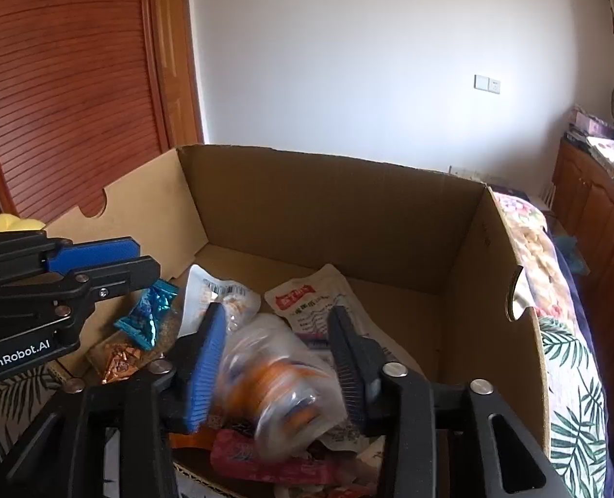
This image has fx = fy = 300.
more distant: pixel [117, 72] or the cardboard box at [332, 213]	pixel [117, 72]
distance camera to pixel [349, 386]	8 centimetres
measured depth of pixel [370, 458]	13 centimetres
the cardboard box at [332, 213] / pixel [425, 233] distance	8 centimetres
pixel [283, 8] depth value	138 centimetres
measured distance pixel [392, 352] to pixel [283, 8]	194 centimetres
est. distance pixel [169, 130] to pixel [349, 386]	123 centimetres
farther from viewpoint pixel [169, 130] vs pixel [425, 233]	pixel [169, 130]
